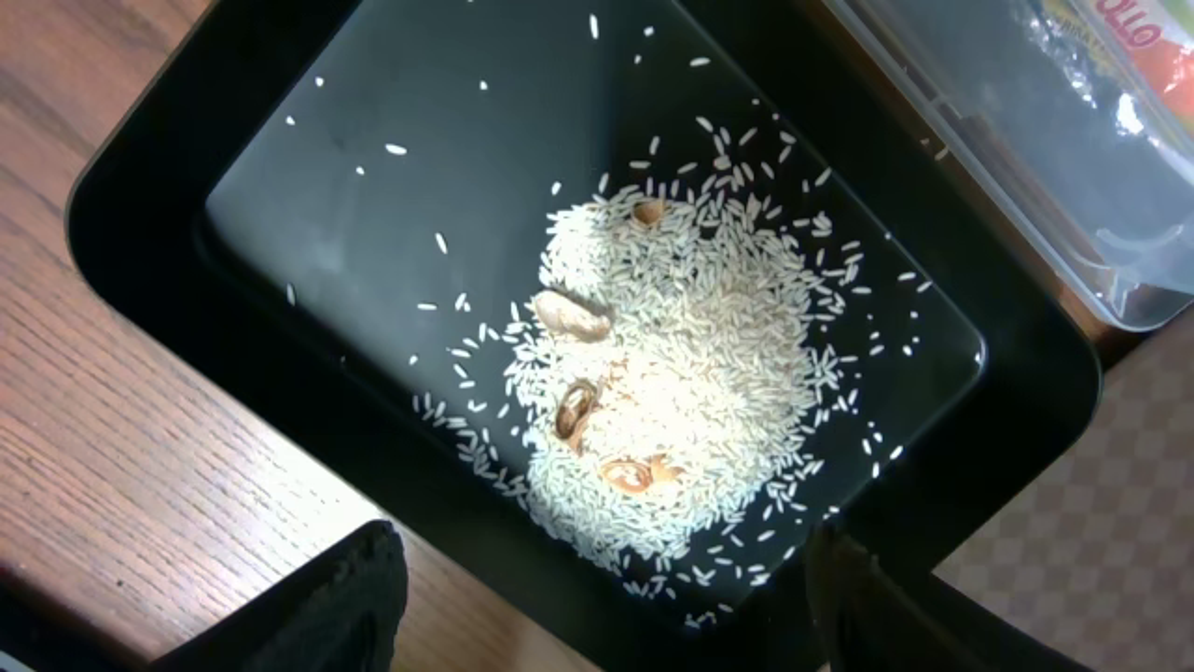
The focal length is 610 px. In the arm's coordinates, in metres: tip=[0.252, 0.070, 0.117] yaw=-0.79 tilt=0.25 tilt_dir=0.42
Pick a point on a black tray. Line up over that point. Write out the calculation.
Black tray: at (209, 226)
Where the gripper would land: (568, 356)
Offset right in the image ≈ -0.119 m
Offset up in the image ≈ 0.045 m
Image right, in the arm's axes = (cos(yaw), sin(yaw)) = (cos(-0.79), sin(-0.79)) = (0.704, -0.710)
Image up, in the arm's axes = (-sin(yaw), cos(yaw)) = (0.710, 0.704)
Move = offset right × image right + offset up × image up = -0.119 × (0.704, -0.710) + 0.045 × (0.710, 0.704) = (-0.052, 0.116) m
Target = tip + move = (0.252, 0.070) + (-0.052, 0.116) = (0.200, 0.186) m
Length of the move = √((-0.052)² + 0.116²) = 0.127 m
Already lined up (within 0.02 m)? 0.127 ≥ 0.02, so no
